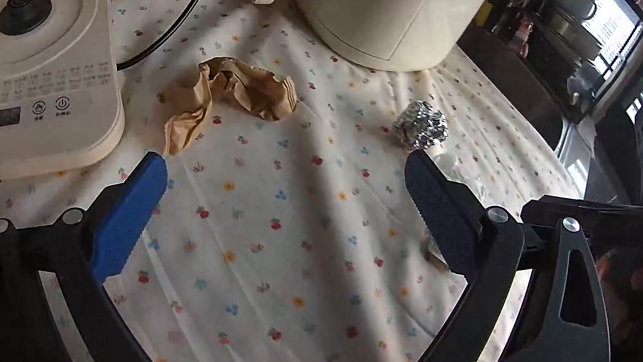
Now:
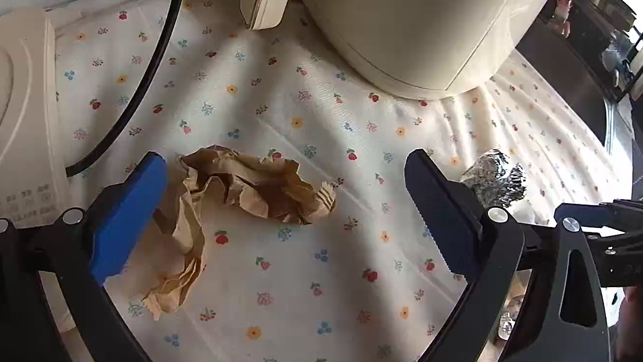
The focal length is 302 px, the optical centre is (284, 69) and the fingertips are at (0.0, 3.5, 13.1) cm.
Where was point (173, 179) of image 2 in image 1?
[191, 77]
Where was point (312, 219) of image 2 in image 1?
[279, 112]
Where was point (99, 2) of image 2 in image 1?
out of view
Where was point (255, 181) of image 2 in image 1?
[245, 82]
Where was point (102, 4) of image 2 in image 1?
out of view
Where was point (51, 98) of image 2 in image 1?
[109, 21]
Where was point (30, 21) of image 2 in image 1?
out of view
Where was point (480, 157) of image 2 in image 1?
[408, 105]
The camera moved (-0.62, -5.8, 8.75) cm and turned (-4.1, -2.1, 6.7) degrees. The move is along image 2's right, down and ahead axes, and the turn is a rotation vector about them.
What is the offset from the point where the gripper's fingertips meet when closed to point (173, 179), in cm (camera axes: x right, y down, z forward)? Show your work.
In image 1: (191, 77)
Lens distortion: too large to triangulate
Depth ≈ 13.9 cm
Right of the camera ≈ -5.7 cm
Down from the camera ≈ 5.6 cm
Offset = (right, down, depth) − fingertips = (-5.7, 5.6, 13.9) − (0.0, 3.5, 13.1) = (-5.7, 2.1, 0.8) cm
Between the fingers? no
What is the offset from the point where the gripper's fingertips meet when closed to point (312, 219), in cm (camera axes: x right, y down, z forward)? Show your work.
In image 1: (279, 112)
Lens distortion: too large to triangulate
Depth ≈ 13.9 cm
Right of the camera ≈ 1.4 cm
Down from the camera ≈ 7.6 cm
Offset = (right, down, depth) − fingertips = (1.4, 7.6, 13.9) − (0.0, 3.5, 13.1) = (1.4, 4.1, 0.8) cm
Between the fingers? no
